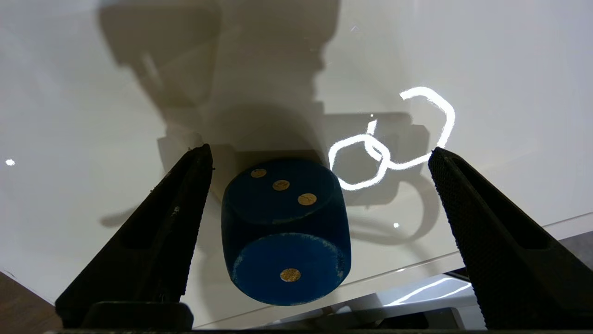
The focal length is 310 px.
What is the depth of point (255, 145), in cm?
15.1
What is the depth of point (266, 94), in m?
0.137
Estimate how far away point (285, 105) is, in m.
0.140
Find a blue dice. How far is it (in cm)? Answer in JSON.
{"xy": [285, 219], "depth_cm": 11.7}
